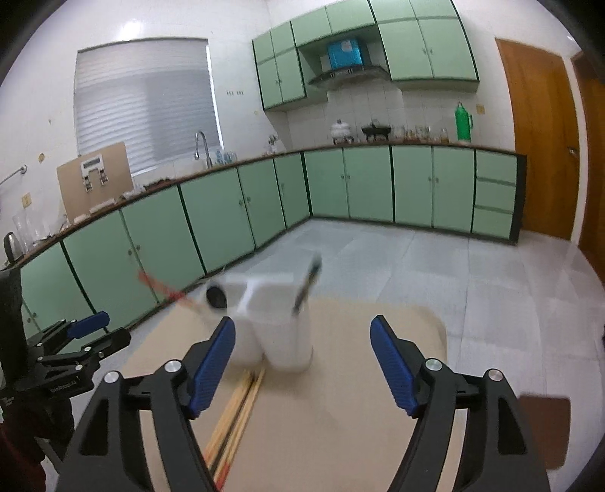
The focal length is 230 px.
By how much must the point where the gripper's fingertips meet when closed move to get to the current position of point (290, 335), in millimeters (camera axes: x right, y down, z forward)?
(-15, 59, 141)

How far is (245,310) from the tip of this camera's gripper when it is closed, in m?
0.16

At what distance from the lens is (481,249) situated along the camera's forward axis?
1.42 metres

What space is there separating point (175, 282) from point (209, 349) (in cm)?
161.0

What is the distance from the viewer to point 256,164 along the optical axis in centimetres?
181.2

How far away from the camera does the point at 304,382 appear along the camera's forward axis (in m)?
0.29

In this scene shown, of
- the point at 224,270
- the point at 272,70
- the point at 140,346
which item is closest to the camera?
the point at 140,346

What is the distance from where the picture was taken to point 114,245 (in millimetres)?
1050

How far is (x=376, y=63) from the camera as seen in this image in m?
1.76

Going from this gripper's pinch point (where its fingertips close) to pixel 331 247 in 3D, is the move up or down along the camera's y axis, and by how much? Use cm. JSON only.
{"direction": "up", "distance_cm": 11.3}

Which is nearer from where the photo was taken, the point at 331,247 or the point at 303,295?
the point at 303,295

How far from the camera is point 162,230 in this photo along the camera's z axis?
130.5cm

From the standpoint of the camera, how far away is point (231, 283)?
329 millimetres

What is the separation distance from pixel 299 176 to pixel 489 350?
2.21m

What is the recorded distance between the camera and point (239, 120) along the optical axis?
216.6 cm

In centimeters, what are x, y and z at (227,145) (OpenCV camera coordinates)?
(-78.1, -115.9, 213.4)

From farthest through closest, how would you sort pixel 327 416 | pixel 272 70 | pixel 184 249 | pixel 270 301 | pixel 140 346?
pixel 272 70, pixel 184 249, pixel 140 346, pixel 270 301, pixel 327 416

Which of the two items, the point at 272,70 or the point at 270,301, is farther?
the point at 272,70

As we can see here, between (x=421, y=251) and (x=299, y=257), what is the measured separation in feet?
3.08

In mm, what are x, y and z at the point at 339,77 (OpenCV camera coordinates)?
(358, -1720, 1711)

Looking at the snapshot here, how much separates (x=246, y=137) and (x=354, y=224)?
1.52m

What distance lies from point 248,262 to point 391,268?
1.09 meters

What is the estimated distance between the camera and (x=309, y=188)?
243.8cm

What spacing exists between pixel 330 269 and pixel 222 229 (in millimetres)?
848

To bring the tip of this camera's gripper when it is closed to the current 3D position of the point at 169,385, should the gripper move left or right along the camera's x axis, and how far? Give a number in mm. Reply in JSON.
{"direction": "left", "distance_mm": 43}

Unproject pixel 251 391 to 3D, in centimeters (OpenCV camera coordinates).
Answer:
(-7.3, 19.2, 28.8)
